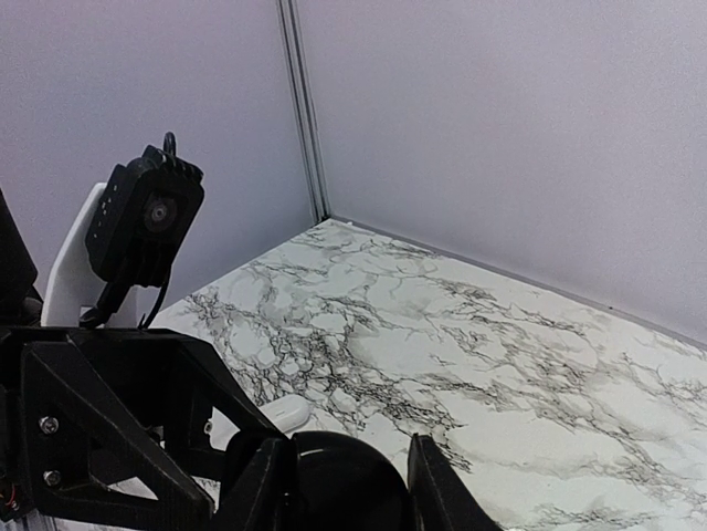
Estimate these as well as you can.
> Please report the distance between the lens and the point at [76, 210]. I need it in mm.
527
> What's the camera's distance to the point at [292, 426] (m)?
0.384
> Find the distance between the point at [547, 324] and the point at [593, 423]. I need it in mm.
167
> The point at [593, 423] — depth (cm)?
32.2
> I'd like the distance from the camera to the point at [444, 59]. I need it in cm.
51.8
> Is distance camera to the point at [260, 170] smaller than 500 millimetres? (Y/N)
N
